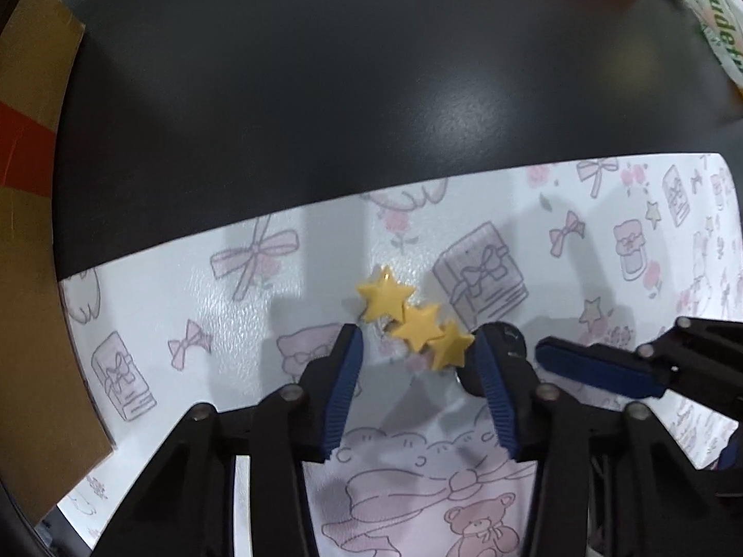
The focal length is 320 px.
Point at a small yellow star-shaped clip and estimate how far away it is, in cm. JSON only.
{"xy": [419, 326], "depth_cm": 12.4}
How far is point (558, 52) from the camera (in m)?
0.164
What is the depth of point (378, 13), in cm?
13.6
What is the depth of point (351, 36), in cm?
13.2
